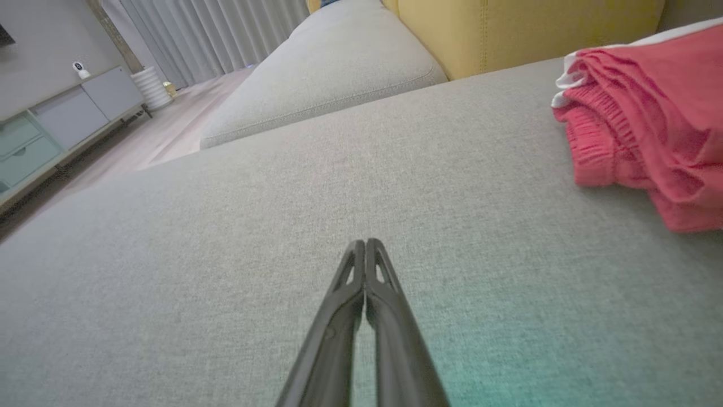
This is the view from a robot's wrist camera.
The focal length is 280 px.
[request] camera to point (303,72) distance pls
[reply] 24.6 inches
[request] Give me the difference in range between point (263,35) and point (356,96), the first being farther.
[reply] 102.6 inches
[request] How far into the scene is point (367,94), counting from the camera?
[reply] 20.8 inches
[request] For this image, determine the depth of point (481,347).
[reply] 4.7 inches
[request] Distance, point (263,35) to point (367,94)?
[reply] 135.6 inches
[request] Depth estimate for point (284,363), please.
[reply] 5.4 inches
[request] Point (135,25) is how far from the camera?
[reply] 117.7 inches
